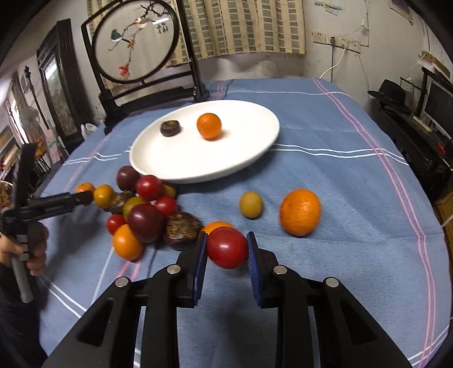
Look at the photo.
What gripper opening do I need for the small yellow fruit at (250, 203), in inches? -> The true width of the small yellow fruit at (250, 203) is 1.0 in.
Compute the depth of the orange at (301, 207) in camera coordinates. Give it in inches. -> Seen from the camera, the orange at (301, 207) lies at a depth of 5.6 in.
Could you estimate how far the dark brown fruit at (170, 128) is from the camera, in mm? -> The dark brown fruit at (170, 128) lies at roughly 313 mm from the camera.
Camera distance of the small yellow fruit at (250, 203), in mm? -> The distance between the lens and the small yellow fruit at (250, 203) is 175 mm.
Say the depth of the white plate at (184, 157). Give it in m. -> From the viewpoint of this photo, the white plate at (184, 157) is 0.269 m away.
